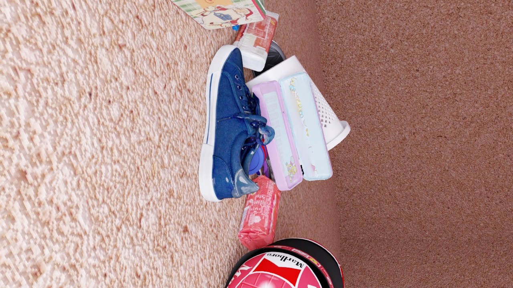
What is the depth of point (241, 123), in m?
0.57
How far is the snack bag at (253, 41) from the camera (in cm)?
81.6
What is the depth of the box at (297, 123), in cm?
69.8
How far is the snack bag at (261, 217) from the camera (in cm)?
76.7
